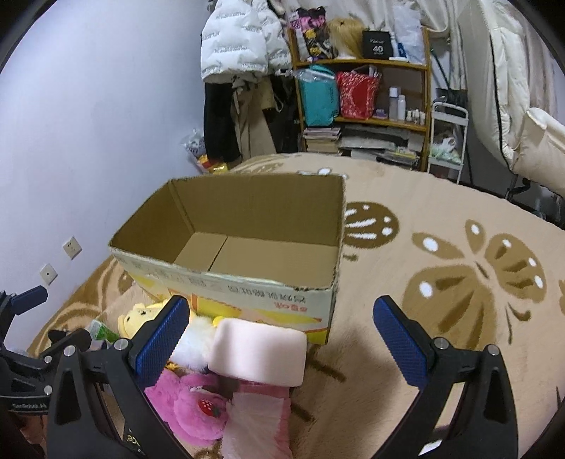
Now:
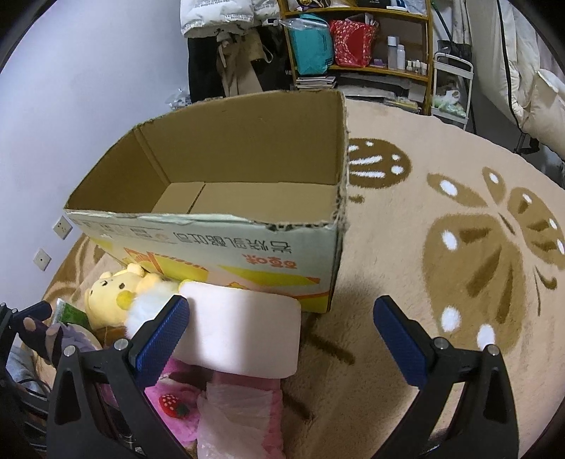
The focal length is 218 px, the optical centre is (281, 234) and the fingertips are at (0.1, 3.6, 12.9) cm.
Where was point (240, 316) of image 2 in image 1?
[262, 342]
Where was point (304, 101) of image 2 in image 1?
[313, 184]
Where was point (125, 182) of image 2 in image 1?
[159, 229]
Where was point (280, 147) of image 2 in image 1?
[292, 216]
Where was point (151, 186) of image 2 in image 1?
[179, 232]
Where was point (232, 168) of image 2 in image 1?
[251, 227]
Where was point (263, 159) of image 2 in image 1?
[277, 224]
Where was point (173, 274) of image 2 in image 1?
[206, 312]
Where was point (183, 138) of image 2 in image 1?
[212, 198]
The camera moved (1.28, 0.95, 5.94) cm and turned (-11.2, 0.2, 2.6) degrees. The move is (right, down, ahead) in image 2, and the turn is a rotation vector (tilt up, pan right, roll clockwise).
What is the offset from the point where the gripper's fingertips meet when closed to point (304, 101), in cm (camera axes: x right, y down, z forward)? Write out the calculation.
In image 1: (313, 184)
Lens distortion: too large to triangulate
Depth ≈ 15.9 cm
Right of the camera ≈ 1.9 cm
Down from the camera ≈ -11.2 cm
Offset = (right, down, depth) - fingertips = (1.9, -11.2, 15.9) - (0.1, 3.6, 12.9) = (1.8, -14.8, 3.0) cm
Would the fingertips close on that exact spot? no
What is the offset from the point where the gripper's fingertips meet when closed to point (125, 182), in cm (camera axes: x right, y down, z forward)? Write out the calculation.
In image 1: (159, 229)
Lens distortion: too large to triangulate
Depth ≈ 20.7 cm
Right of the camera ≈ -18.8 cm
Down from the camera ≈ -6.2 cm
Offset = (right, down, depth) - fingertips = (-18.8, -6.2, 20.7) - (0.1, 3.6, 12.9) = (-18.9, -9.8, 7.8) cm
Would the fingertips close on that exact spot? no
